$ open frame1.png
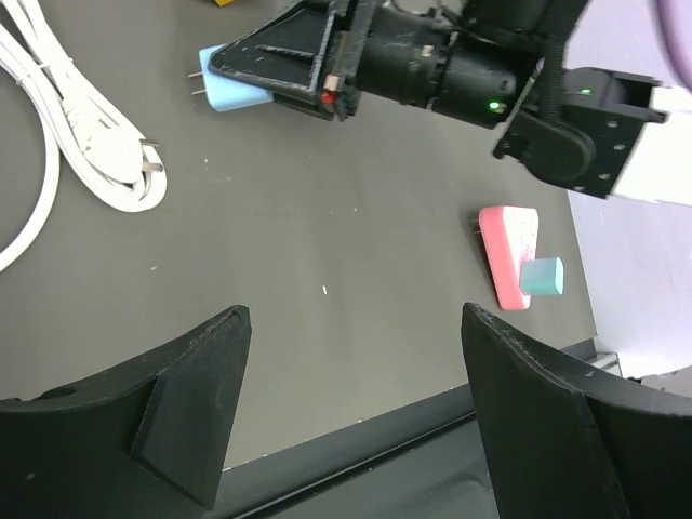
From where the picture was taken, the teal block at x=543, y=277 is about 50cm away.
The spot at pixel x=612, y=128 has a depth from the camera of 24cm.
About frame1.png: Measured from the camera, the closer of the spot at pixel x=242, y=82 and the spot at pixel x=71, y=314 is the spot at pixel x=71, y=314.
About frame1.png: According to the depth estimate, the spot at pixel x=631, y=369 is 73cm from the camera.
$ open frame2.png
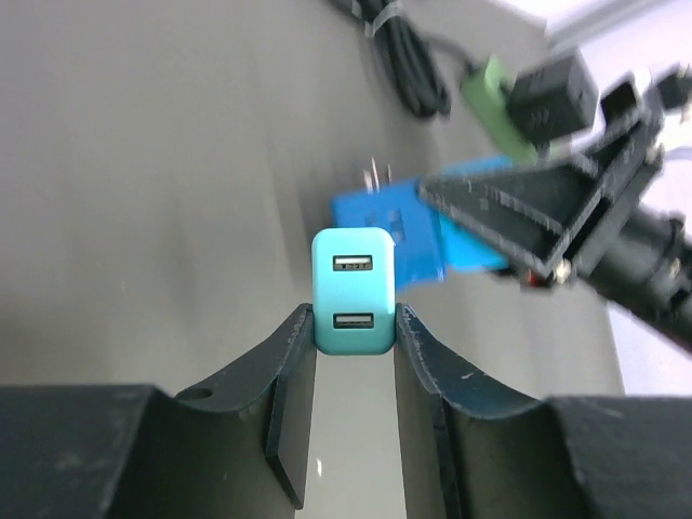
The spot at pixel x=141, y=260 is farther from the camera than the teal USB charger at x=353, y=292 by 8cm.
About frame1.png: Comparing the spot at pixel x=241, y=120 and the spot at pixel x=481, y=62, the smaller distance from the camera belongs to the spot at pixel x=481, y=62.
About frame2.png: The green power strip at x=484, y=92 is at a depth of 42cm.
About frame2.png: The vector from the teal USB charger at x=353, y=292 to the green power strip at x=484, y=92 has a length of 36cm.
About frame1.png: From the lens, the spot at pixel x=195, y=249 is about 30cm away.
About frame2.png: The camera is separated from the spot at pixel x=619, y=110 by 28cm.
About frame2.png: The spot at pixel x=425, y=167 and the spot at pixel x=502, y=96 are 13cm apart.
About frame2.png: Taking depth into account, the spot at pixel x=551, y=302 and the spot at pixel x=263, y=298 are 38cm apart.
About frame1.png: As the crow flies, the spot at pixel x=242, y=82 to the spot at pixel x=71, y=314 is 19cm.
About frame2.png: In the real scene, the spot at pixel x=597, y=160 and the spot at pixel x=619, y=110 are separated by 9cm, point to point.
